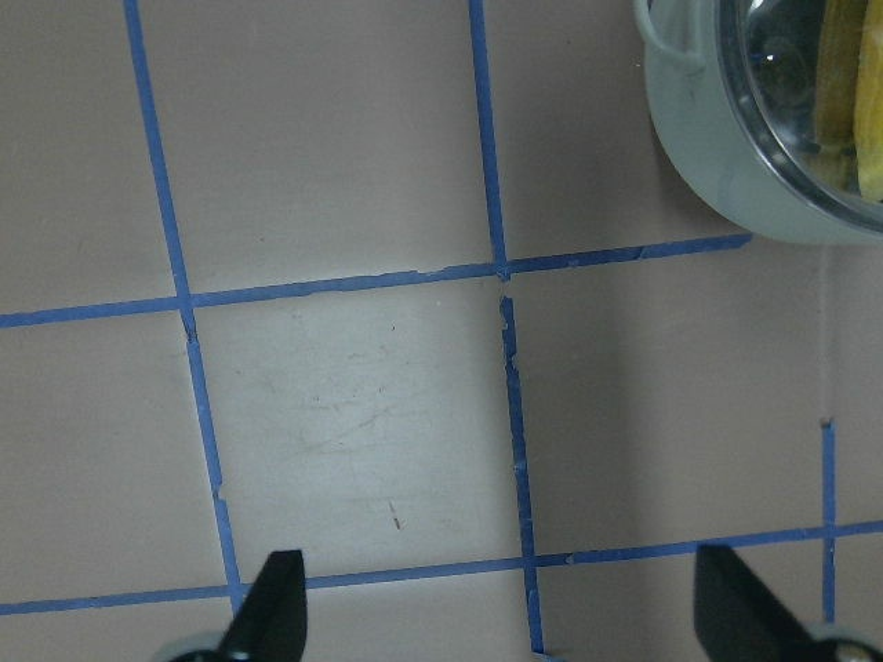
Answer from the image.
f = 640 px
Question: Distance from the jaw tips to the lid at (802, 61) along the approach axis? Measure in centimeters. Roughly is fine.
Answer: 26

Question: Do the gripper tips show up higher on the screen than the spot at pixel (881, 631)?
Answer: yes

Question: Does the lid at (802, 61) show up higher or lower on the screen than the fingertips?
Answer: higher

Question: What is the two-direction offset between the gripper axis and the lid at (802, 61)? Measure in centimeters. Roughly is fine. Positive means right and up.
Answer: [21, 20]

